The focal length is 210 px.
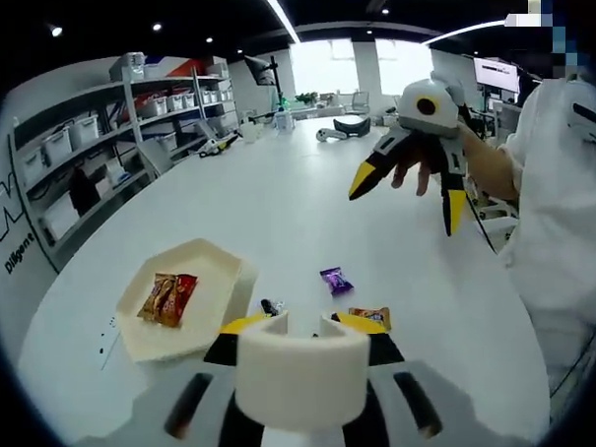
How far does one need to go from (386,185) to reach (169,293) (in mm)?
452

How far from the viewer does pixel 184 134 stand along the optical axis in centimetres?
292.2

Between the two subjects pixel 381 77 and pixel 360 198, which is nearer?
pixel 360 198

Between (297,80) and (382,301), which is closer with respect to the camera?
(382,301)

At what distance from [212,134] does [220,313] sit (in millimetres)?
2296

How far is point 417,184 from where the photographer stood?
1.342 ft

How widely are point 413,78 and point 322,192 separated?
5.846 meters

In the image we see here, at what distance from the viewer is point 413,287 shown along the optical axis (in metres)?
0.209

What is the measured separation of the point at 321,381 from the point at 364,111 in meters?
4.881

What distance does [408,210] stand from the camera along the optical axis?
0.334m

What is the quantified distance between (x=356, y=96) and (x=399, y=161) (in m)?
4.740

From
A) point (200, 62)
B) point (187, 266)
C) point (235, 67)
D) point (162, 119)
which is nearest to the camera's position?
point (187, 266)

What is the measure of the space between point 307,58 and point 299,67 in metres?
0.327

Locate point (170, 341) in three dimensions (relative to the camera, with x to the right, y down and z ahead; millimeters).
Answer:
(-153, 140, 185)

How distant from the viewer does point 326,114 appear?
2937mm

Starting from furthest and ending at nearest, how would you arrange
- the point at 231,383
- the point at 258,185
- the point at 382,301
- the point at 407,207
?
1. the point at 258,185
2. the point at 407,207
3. the point at 382,301
4. the point at 231,383

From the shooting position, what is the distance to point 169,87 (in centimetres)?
228.2

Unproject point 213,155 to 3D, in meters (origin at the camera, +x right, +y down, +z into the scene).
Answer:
(-0.462, -0.371, 1.024)

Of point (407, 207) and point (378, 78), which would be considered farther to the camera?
point (378, 78)

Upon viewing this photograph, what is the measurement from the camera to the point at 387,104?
170.87 inches

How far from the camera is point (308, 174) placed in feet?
1.756

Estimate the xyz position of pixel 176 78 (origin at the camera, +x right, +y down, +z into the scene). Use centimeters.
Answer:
(-175.9, -208.0, 205.8)

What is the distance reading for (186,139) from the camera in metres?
2.912
